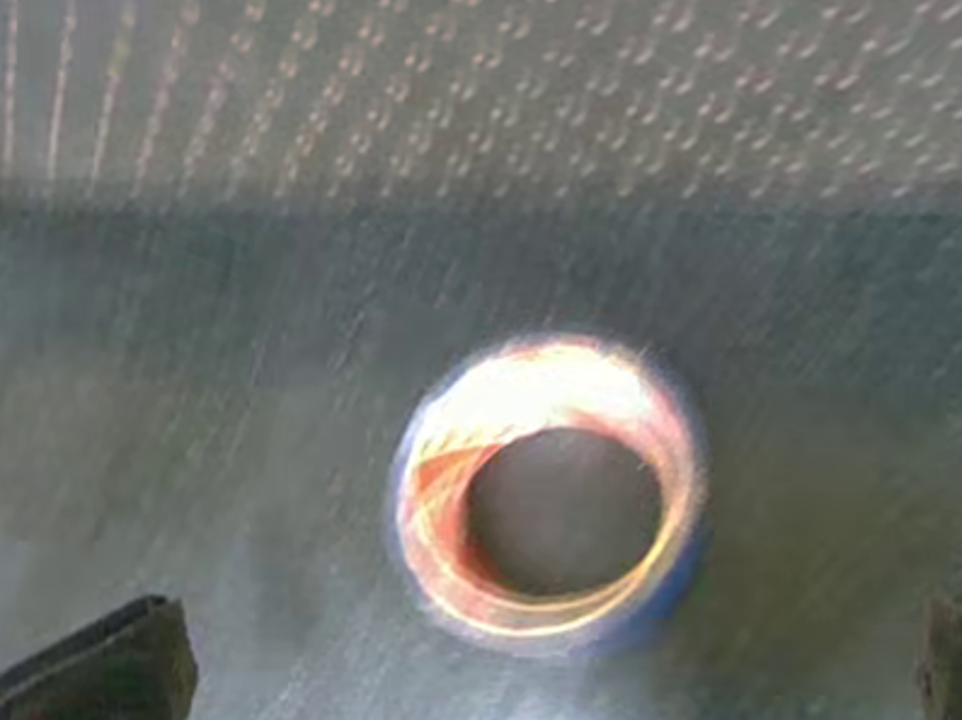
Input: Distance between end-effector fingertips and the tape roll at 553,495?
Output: approx. 0.188 m
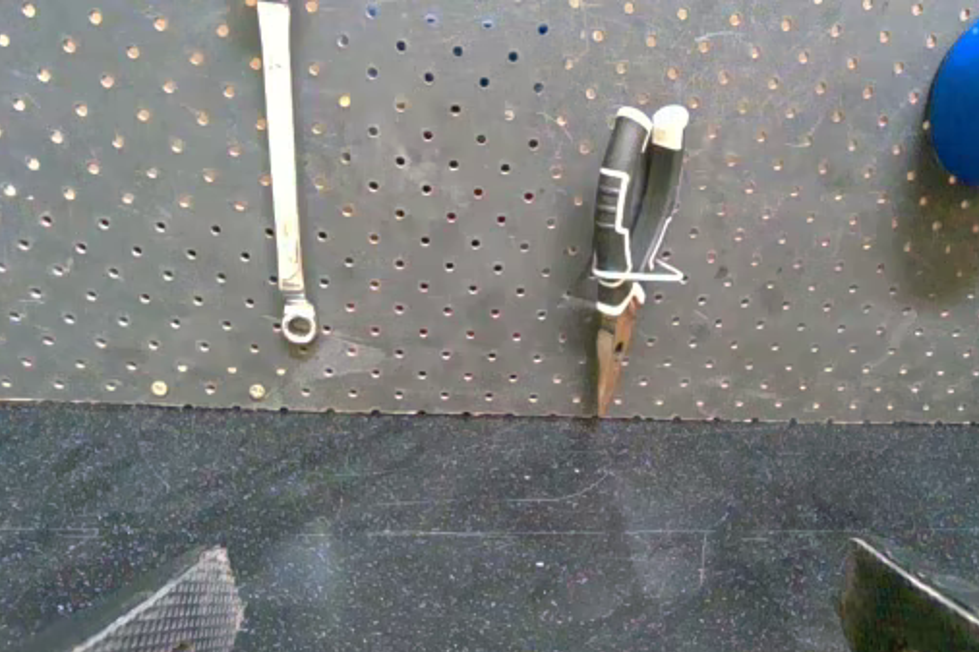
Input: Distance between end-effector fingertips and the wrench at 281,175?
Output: approx. 0.262 m
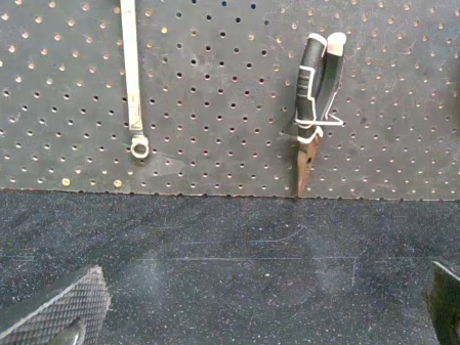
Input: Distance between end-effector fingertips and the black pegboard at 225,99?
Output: approx. 0.248 m
